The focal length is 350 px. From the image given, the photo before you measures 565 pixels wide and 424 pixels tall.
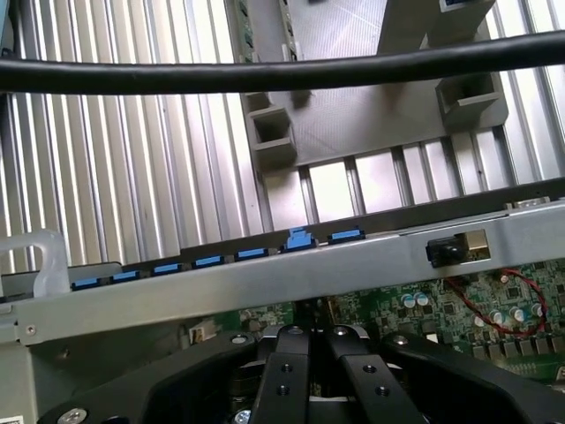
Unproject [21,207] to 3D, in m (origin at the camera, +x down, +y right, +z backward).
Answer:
(-0.009, -0.260, -0.343)

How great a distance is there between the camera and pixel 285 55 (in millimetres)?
280

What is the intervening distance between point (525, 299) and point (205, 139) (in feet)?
0.934

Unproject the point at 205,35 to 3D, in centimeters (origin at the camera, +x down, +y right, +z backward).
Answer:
(-16.7, -7.1, -32.0)

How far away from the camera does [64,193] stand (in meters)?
0.336

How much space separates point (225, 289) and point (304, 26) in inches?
10.21

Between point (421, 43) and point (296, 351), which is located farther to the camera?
point (421, 43)

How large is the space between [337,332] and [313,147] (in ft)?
0.657

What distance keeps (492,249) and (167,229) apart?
0.872ft

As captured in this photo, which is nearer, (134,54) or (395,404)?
(395,404)

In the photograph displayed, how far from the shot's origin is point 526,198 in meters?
0.251

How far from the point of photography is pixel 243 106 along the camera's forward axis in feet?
1.008

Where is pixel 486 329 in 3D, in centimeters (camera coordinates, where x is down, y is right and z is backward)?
(8.1, 14.8, -24.8)

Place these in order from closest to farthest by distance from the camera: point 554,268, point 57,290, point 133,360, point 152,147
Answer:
point 57,290, point 133,360, point 554,268, point 152,147

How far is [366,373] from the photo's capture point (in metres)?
0.087

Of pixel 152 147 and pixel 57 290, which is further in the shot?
pixel 152 147

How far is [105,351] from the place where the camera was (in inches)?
7.26

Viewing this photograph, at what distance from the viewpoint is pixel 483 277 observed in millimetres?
251

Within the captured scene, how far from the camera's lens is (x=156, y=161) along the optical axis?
1.057 ft

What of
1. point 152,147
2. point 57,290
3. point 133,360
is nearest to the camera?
point 57,290

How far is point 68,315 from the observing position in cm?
13.6

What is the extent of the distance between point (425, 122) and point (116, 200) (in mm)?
283

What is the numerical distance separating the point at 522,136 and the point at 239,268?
10.47 inches
